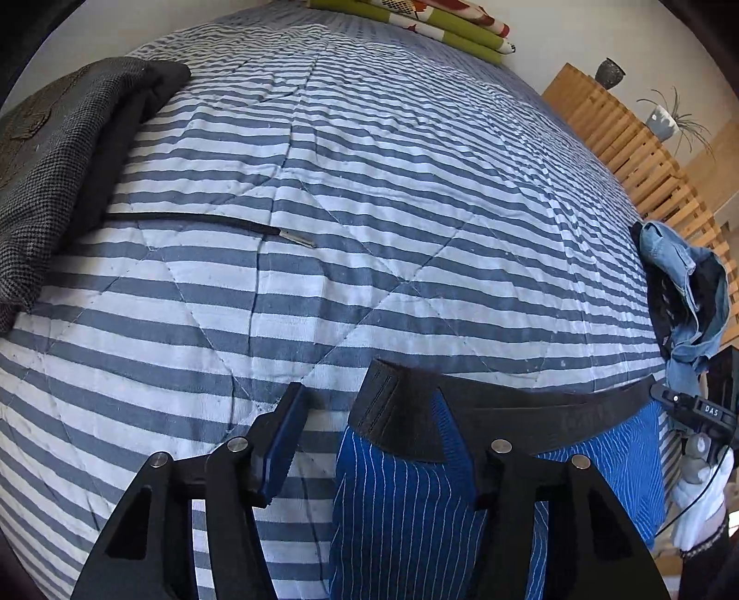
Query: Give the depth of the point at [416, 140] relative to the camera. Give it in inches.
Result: 9.0 inches
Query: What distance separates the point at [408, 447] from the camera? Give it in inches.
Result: 4.8 inches
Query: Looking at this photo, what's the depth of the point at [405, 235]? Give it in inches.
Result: 6.9 inches
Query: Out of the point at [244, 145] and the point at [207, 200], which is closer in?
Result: the point at [207, 200]
